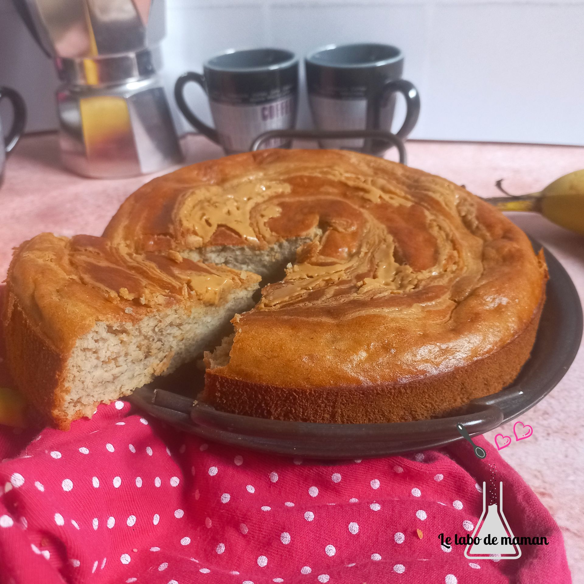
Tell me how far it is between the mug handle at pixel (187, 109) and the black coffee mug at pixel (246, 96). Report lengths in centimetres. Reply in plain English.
Measured in 3D, the distance from the mug handle at pixel (187, 109) to the black coffee mug at pixel (246, 96) is 5.9cm.
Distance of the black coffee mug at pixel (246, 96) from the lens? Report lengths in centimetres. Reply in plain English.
The photo places the black coffee mug at pixel (246, 96) at a depth of 53.3cm.
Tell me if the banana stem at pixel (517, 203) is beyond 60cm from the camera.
no
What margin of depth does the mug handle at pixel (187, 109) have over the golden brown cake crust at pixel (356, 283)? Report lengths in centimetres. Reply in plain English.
From the viewpoint, the mug handle at pixel (187, 109) is farther than the golden brown cake crust at pixel (356, 283) by approximately 19.3cm.
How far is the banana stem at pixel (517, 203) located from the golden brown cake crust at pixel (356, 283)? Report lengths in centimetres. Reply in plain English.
The distance of the banana stem at pixel (517, 203) from the golden brown cake crust at pixel (356, 283) is about 15.1cm.
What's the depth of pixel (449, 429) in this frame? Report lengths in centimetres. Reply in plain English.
Pixel (449, 429) sits 32.1cm from the camera.
